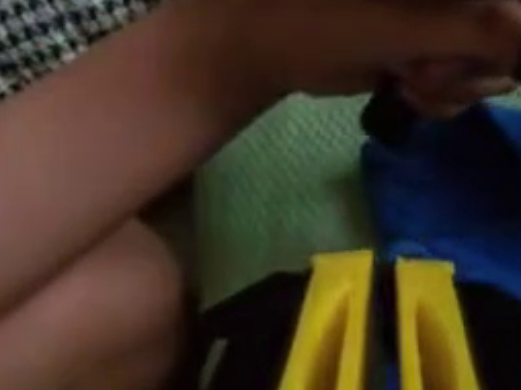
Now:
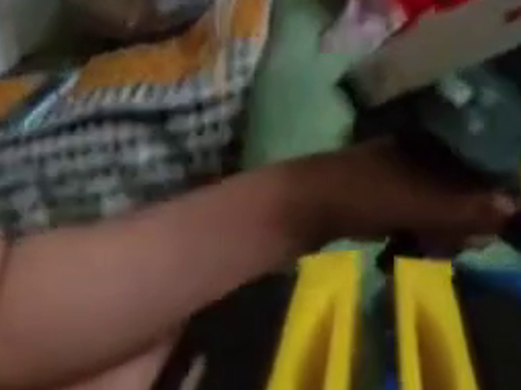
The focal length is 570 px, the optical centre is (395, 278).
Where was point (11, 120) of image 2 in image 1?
out of view
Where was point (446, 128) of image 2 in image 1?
out of view
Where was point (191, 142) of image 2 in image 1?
out of view
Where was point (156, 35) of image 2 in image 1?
out of view
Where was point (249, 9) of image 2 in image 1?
out of view
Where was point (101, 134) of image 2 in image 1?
out of view
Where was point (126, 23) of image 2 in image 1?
out of view
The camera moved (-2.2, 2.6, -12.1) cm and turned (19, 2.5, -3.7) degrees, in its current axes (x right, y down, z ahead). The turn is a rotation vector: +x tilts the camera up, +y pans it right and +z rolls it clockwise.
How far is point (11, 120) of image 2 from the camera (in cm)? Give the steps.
Match in image 1: out of view, so can't triangulate
Depth ≈ 93.1 cm
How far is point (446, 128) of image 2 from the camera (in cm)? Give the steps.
Match in image 1: out of view, so can't triangulate
Depth ≈ 27.8 cm
